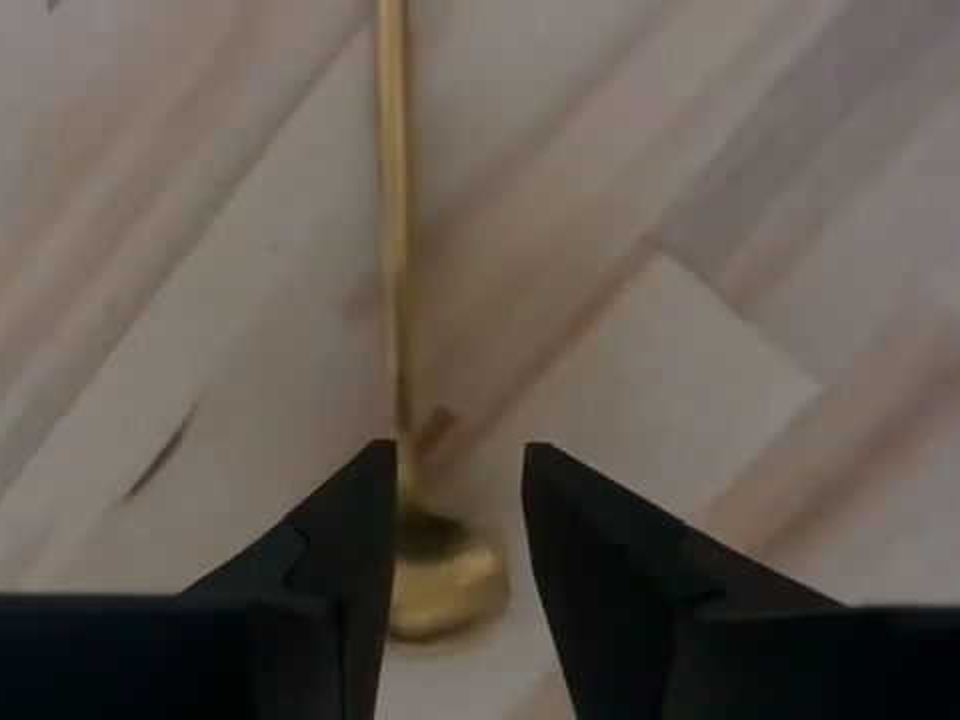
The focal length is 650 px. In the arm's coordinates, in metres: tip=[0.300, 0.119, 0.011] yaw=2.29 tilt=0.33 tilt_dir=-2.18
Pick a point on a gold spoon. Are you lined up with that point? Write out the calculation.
Gold spoon: pixel (453, 571)
Where the gripper would land: (469, 461)
Error right in the picture ≈ -0.004 m
Error up in the picture ≈ -0.021 m
Picture right, in the arm's axes = (cos(yaw), sin(yaw)) = (cos(2.29), sin(2.29)) = (-0.659, 0.752)
Picture up, in the arm's axes = (-sin(yaw), cos(yaw)) = (-0.752, -0.659)
Move = error right · picture right + error up · picture up = -0.004 · (-0.659, 0.752) + (-0.021) · (-0.752, -0.659) = (0.018, 0.011) m
Goal = tip + move = (0.300, 0.119) + (0.018, 0.011) = (0.318, 0.130) m
Length of the move = √(0.018² + 0.011²) = 0.021 m
Lined up (within 0.02 m)? 0.021 ≥ 0.02, so no
